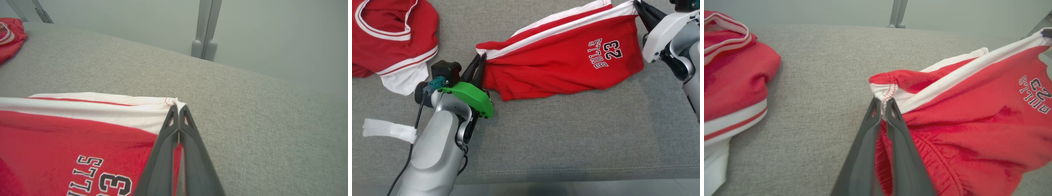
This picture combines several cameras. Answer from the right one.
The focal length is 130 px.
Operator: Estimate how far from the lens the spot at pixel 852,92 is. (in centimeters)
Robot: About 15.5 centimeters
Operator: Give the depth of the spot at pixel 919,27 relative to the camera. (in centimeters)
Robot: About 62.2 centimeters
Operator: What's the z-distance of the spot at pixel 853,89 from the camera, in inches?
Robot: About 6.1 inches
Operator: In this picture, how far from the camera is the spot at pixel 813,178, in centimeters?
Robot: About 10.1 centimeters
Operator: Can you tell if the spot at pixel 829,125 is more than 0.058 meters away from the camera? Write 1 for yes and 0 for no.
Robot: 1
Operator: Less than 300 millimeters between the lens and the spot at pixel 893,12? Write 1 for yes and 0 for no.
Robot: 0
